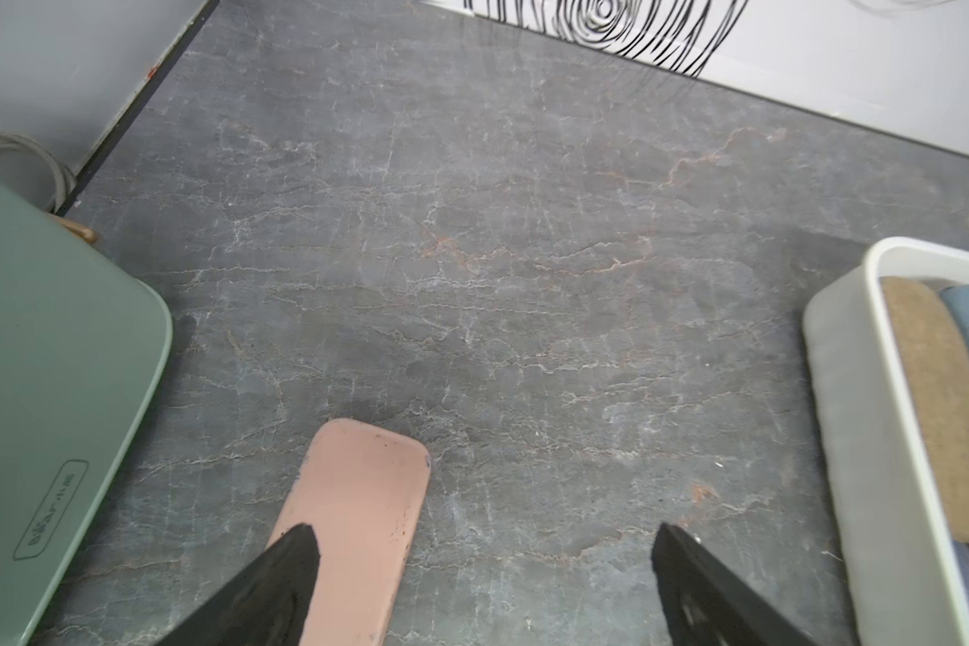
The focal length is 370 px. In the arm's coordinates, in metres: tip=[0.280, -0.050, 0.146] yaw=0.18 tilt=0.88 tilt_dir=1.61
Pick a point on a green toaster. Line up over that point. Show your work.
Green toaster: pixel (53, 396)
Going straight down, the gripper lands at: (447, 512)
Offset right in the image ≈ -0.179 m
Offset up in the image ≈ 0.048 m
Image right, in the arm's axes = (cos(yaw), sin(yaw)) = (cos(0.18), sin(0.18)) = (0.984, 0.179)
Image up, in the arm's axes = (-sin(yaw), cos(yaw)) = (-0.179, 0.984)
Move = offset right * image right + offset up * image up = -0.179 * (0.984, 0.179) + 0.048 * (-0.179, 0.984) = (-0.185, 0.015) m
New position = tip + move = (0.280, -0.050) + (-0.185, 0.015) = (0.095, -0.035) m
Distance to move = sqrt((-0.185)^2 + 0.015^2) = 0.186 m
Lined up before the move (within 0.02 m)? 0.186 >= 0.02, so no
